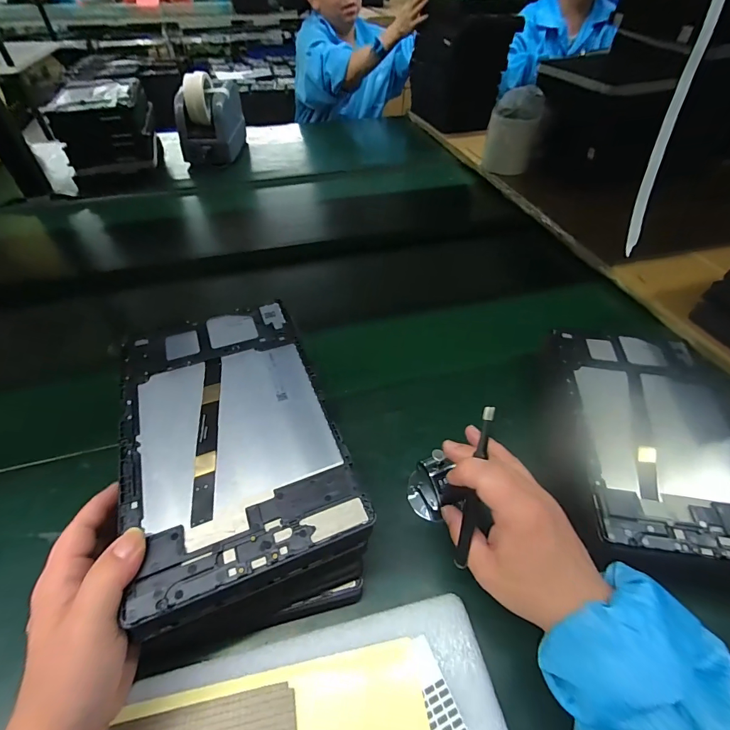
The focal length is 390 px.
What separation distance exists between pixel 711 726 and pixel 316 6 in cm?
145.7

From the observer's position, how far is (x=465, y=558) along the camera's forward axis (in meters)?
0.288

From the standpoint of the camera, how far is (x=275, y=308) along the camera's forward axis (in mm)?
383

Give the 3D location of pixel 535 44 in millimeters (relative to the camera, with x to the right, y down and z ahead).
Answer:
(501, -941, 1137)

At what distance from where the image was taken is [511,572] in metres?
0.264

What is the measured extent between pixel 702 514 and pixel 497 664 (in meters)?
0.200

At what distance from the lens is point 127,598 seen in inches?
8.46

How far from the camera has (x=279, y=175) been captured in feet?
2.846

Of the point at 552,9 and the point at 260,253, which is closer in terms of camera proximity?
the point at 260,253

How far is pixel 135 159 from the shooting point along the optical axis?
82.4cm

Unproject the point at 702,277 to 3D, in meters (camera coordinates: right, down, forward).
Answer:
(0.426, -0.110, 0.489)

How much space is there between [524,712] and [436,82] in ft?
3.815

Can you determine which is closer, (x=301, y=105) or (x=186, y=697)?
(x=186, y=697)

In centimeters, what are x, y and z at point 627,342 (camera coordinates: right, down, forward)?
(28.9, -2.5, 42.6)

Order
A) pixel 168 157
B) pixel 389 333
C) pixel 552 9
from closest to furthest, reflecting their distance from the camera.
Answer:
pixel 389 333 < pixel 168 157 < pixel 552 9

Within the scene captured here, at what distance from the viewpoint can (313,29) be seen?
1.046 meters

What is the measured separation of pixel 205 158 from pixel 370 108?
629 mm

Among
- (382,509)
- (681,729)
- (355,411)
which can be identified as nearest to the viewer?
(681,729)

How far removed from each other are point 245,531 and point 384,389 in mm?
246

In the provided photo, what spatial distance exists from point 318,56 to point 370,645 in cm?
129.1

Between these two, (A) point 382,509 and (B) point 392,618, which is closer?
(B) point 392,618

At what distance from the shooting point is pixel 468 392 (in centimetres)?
44.2

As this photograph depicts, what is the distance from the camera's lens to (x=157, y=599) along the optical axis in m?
0.215
